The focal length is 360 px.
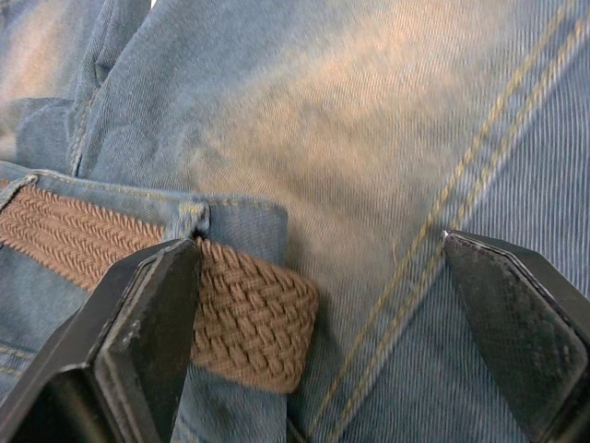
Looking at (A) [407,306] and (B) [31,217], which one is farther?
(B) [31,217]

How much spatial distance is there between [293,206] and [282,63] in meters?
0.055

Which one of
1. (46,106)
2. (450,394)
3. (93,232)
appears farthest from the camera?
(46,106)

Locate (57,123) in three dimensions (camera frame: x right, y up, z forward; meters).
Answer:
(-0.116, 0.046, 0.175)

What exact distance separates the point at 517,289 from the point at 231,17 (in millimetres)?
141

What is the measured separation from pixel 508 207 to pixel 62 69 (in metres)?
0.219

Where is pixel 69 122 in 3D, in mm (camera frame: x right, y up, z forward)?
(-107, 45, 170)

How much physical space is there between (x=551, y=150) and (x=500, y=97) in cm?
2.0

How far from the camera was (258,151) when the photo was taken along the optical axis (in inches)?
4.95

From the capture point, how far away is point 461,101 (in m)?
0.102

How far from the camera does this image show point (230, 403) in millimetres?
99

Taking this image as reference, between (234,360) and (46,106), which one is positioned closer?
(234,360)

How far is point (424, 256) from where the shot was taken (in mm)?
99

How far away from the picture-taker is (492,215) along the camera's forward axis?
0.311ft

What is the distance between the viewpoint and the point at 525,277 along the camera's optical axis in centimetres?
6.8

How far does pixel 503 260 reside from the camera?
7.4cm

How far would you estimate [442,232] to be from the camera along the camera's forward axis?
0.098 m

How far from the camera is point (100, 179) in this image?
0.481 ft

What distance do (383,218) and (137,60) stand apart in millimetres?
124

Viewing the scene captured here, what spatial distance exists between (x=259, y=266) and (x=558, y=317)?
66 millimetres

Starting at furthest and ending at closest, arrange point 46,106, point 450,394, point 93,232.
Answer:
point 46,106 > point 93,232 > point 450,394

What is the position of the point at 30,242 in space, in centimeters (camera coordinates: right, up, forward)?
(-10.2, -1.0, 13.8)

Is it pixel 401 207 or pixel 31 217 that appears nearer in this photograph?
pixel 401 207
